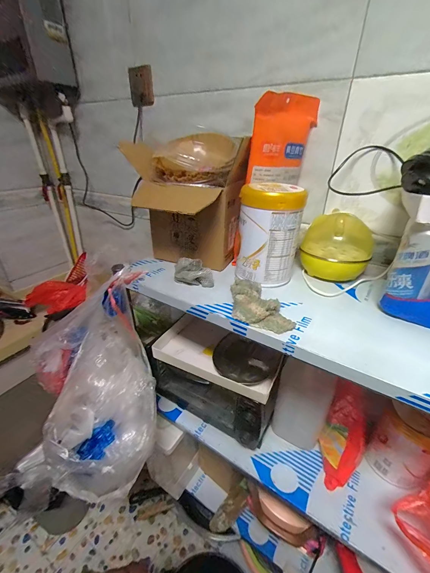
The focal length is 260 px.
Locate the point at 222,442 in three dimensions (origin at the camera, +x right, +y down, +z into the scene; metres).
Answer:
(0.020, 0.419, 0.696)

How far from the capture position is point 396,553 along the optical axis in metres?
0.511

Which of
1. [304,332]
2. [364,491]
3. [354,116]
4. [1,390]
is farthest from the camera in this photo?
[1,390]

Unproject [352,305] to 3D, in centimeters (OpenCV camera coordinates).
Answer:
(27.7, 3.8, 52.3)

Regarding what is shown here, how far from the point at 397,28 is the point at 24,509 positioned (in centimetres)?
181.7

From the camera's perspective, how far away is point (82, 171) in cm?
102.1

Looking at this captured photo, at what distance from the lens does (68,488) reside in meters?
0.467

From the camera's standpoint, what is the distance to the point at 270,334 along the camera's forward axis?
42.5 cm

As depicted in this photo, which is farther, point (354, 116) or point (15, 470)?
point (15, 470)

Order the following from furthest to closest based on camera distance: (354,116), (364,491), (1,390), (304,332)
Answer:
(1,390)
(364,491)
(354,116)
(304,332)

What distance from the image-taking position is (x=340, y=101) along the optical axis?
0.536 meters

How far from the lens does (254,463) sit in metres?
0.658

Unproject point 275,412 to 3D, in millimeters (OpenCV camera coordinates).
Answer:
(174, 361, 746)

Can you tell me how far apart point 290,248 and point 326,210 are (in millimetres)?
211

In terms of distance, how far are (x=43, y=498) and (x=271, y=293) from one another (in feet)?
4.162

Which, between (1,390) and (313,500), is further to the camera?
(1,390)

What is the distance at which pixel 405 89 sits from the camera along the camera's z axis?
18.87 inches

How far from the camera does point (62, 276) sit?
142.5 centimetres

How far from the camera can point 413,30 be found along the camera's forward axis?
46.1 centimetres

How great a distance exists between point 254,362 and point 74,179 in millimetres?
1009

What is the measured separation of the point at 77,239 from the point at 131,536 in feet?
4.195

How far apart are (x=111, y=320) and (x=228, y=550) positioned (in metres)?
1.040

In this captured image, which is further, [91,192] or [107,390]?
[91,192]
